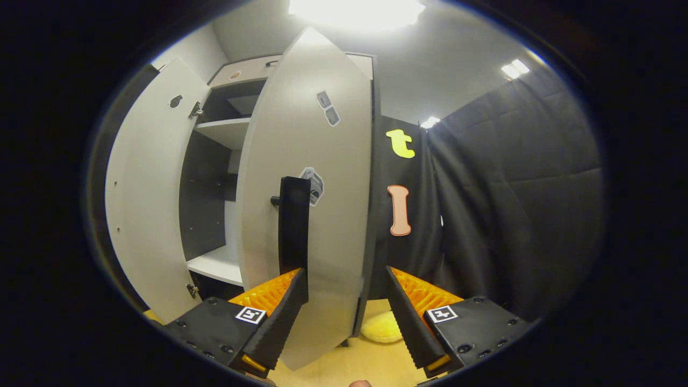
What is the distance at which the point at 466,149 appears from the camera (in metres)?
0.763

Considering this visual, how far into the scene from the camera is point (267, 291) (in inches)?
3.71

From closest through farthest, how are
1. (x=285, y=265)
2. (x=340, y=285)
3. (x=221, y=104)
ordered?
(x=285, y=265) → (x=340, y=285) → (x=221, y=104)

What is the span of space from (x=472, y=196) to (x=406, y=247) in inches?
19.18

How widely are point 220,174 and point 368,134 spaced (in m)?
0.523

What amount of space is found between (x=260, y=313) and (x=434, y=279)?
3.648 ft

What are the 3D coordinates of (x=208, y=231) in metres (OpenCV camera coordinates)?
(-0.464, 0.132, 0.439)

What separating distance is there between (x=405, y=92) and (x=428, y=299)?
5.893 feet

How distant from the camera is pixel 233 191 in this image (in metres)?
0.546

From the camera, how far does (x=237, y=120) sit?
32.7 centimetres

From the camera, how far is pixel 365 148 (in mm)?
320

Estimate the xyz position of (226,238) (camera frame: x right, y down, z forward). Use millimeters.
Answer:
(-465, 186, 540)

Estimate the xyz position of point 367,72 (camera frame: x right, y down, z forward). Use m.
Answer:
(0.060, -0.368, 0.334)

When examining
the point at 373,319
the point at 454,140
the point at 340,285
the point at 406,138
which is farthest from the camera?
the point at 406,138

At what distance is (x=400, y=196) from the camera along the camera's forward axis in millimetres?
917

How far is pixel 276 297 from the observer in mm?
90

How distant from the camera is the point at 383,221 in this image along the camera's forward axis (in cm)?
85.2

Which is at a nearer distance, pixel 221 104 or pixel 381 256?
pixel 221 104

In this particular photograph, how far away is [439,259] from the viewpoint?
2.897ft

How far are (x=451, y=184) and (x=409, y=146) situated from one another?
1.375 ft

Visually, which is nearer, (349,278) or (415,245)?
(349,278)

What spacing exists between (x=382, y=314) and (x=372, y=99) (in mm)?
778

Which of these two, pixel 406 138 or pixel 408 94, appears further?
pixel 408 94
